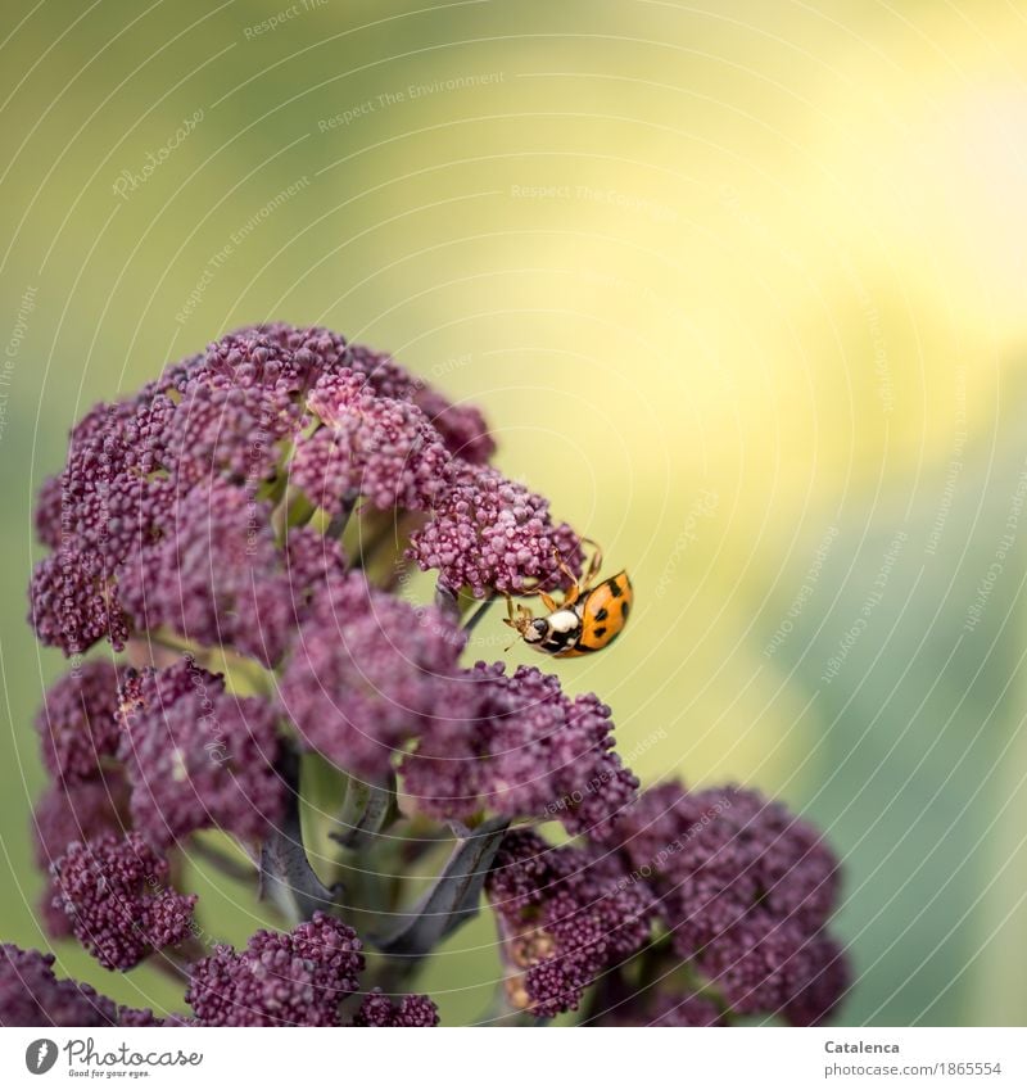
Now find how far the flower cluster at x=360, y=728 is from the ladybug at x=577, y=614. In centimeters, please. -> 1.8
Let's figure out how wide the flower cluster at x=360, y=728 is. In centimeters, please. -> 5.1
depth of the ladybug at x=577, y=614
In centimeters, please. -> 9.3
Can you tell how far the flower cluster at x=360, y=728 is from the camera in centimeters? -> 8.1
